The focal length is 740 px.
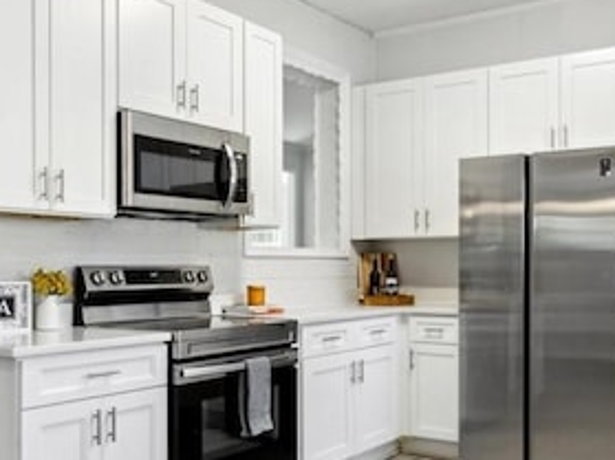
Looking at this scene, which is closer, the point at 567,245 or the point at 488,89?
the point at 567,245

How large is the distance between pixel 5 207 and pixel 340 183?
8.31 ft

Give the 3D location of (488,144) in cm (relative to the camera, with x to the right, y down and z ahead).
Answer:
(113, -53, 450)

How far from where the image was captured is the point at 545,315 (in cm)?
377

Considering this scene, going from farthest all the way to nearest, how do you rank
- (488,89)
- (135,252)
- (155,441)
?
(488,89), (135,252), (155,441)

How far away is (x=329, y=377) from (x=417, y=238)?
60.5 inches

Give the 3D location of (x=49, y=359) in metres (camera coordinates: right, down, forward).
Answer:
(-0.85, 0.44, 2.59)

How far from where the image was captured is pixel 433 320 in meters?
4.35

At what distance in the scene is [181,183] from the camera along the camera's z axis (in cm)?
346

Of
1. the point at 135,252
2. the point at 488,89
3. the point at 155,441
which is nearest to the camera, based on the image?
the point at 155,441

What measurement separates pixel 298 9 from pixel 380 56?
886 mm

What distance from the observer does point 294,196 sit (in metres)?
5.65

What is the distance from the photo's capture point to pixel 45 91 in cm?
300

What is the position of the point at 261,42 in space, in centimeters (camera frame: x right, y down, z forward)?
(-22, -97, 396)

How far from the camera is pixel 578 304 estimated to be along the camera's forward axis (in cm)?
365

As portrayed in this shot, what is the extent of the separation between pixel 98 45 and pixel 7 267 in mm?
979

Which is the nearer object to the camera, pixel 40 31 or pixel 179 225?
pixel 40 31

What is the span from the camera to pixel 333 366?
388cm

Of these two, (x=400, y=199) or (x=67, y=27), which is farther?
(x=400, y=199)

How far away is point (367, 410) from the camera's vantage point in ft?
13.4

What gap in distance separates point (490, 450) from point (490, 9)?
2.86m

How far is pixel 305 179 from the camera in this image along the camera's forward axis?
18.0 ft

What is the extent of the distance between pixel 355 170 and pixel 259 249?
107 centimetres
